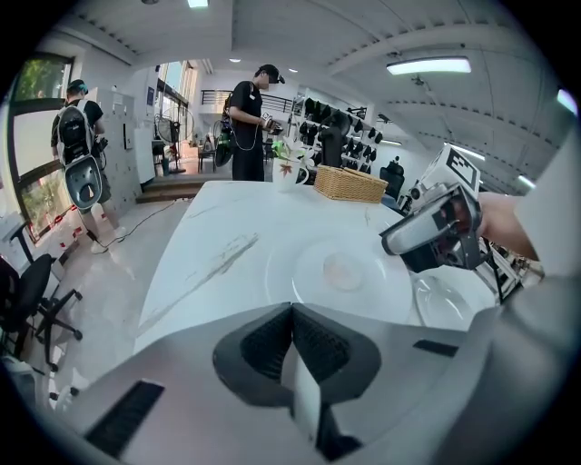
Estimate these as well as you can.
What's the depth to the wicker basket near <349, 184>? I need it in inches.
16.9in
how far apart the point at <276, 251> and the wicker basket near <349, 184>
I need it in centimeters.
38.3cm
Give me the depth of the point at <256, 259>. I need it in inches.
6.6in
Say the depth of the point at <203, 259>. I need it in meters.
0.150m
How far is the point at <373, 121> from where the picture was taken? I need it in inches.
101.8in
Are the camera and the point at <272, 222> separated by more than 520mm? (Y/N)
N
